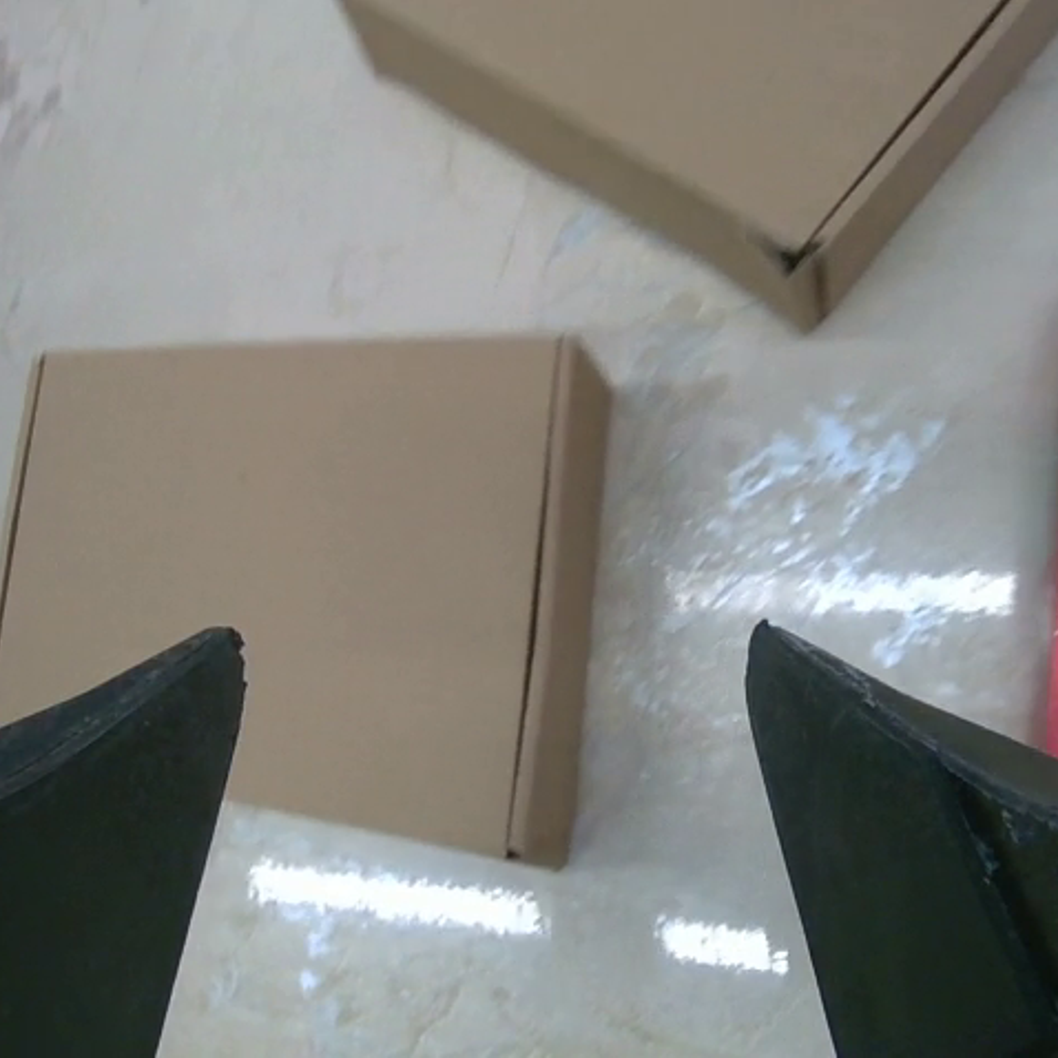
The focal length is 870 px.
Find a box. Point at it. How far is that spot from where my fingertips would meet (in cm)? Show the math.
Where the fingertips would meet: at (489, 645), depth ≈ 14.9 cm
Box: at (375, 505), depth ≈ 32.7 cm
Ahead = object depth − fingertip depth = 32.7 − 14.9 = 17.8 cm
Right of the fingertips ≈ -4.4 cm
Down from the fingertips ≈ -3.1 cm
Straight-line distance = √(ahead² + right² + down²) = √(17.8² + (-4.4)² + (-3.1)²) = 18.6 cm
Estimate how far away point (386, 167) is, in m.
0.426
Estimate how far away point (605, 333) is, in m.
0.372
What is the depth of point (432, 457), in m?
0.321
